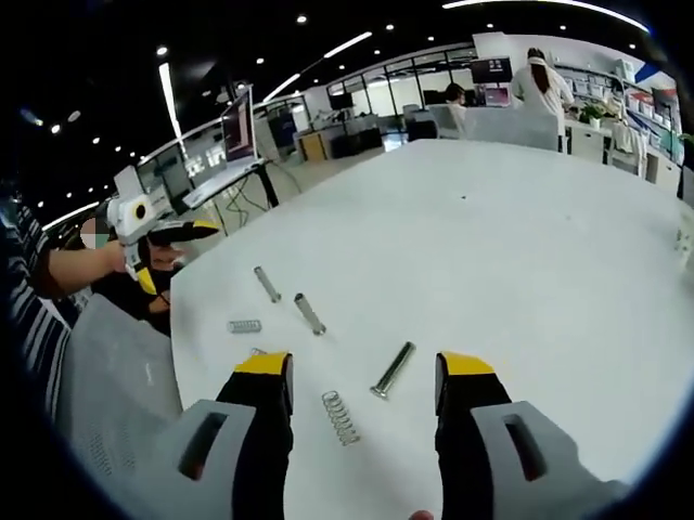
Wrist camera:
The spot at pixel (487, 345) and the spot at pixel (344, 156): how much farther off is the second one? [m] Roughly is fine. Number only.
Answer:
4.7
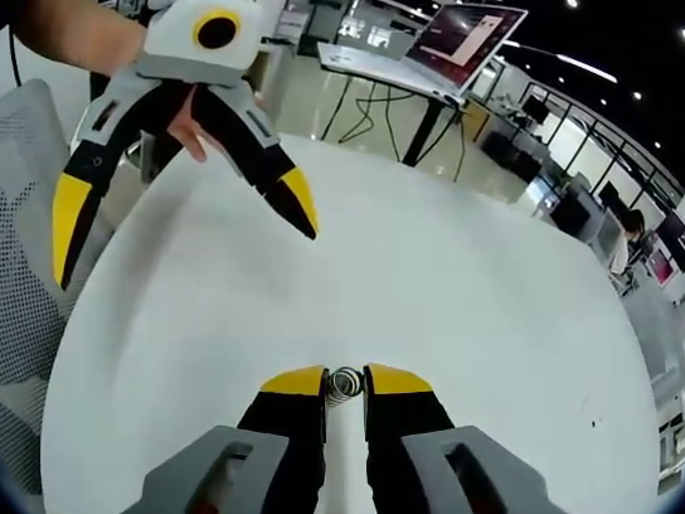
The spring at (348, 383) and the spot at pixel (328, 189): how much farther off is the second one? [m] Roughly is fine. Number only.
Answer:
0.2
